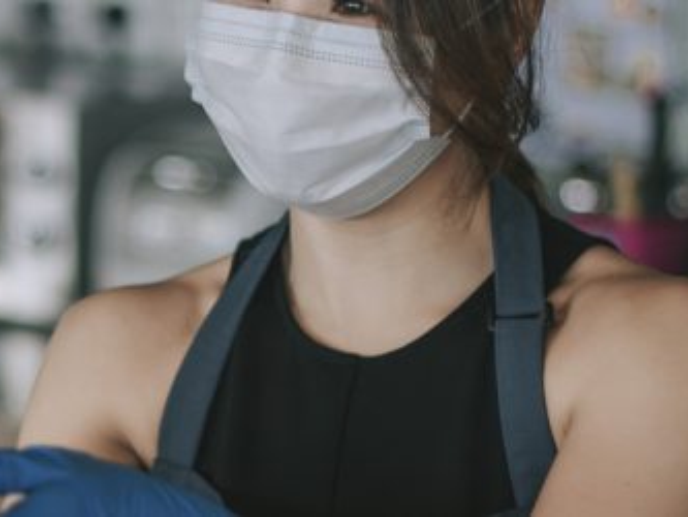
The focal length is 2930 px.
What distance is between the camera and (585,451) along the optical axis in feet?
5.68

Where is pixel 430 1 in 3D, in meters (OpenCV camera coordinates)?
(0.05, -0.15, 1.70)

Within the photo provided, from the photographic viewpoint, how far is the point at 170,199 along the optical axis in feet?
11.3

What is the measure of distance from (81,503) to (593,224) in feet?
5.66

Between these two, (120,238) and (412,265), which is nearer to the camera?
(412,265)

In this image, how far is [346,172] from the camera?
5.78ft

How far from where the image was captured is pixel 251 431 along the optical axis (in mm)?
1888

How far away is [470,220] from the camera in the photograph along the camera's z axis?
6.10ft

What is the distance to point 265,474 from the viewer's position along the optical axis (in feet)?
6.17

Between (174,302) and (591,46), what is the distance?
1.69m

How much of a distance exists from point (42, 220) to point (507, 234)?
1.79 meters

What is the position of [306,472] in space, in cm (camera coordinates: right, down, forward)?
(-2, 14, 188)

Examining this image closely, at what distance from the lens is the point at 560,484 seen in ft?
5.69

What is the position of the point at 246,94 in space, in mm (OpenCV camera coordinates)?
(-58, -99, 1763)

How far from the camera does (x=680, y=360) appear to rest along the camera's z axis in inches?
68.6

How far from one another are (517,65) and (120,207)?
1.78 m

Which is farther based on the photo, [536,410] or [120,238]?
[120,238]

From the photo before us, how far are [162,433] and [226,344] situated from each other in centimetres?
7

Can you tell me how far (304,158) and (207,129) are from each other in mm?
1691

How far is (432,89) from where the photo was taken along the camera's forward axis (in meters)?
1.72
